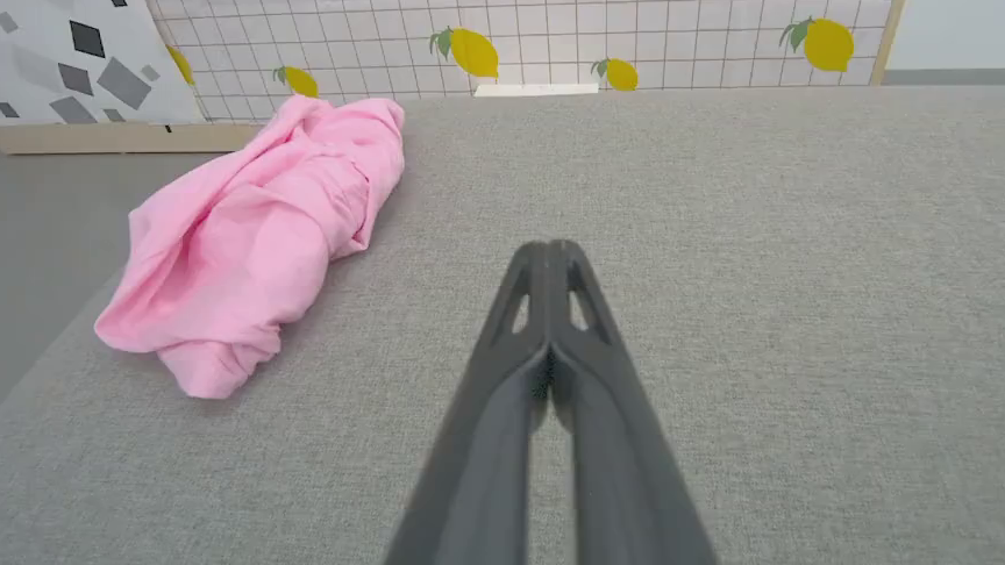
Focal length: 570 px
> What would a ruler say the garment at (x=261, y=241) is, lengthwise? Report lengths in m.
0.204 m.
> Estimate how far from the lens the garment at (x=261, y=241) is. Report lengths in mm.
277 mm.
